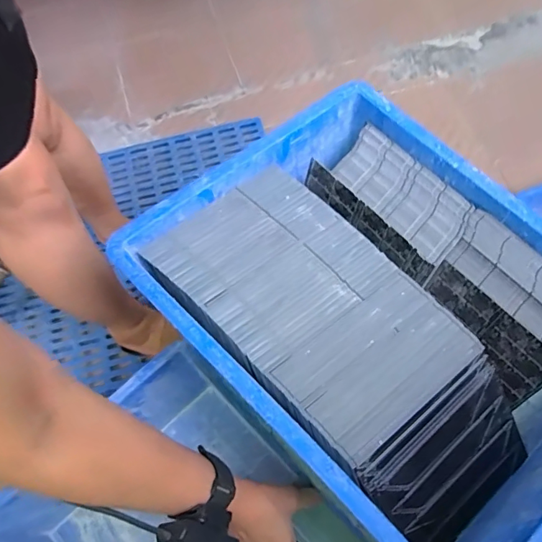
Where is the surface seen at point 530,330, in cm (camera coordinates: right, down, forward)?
(26.6, 6.1, 43.9)

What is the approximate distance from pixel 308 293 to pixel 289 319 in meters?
0.037

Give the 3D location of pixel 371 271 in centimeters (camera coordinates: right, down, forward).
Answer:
(10.7, 0.2, 48.0)

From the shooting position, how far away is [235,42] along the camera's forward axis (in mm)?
1477

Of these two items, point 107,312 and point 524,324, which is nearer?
point 524,324

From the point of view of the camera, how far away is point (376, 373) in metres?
0.424

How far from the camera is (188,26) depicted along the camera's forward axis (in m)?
1.535

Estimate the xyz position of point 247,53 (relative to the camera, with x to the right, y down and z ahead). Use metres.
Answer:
(-0.058, -0.616, 1.449)

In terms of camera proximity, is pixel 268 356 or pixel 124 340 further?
pixel 124 340

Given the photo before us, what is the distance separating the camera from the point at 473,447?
0.446m

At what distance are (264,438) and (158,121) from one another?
921mm

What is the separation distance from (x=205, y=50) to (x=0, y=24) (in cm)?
102.4

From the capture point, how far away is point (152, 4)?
155.0cm

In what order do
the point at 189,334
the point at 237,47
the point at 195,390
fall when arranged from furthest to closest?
the point at 237,47, the point at 195,390, the point at 189,334

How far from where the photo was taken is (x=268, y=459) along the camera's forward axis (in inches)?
26.72

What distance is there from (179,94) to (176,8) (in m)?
0.369

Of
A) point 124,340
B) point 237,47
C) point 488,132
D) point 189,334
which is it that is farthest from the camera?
point 237,47

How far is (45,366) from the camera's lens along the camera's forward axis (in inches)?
12.14

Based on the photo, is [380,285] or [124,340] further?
[124,340]

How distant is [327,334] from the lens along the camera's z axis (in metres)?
0.447

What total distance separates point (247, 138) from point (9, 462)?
1.023 meters

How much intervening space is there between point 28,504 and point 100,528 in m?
0.131

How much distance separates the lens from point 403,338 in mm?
438
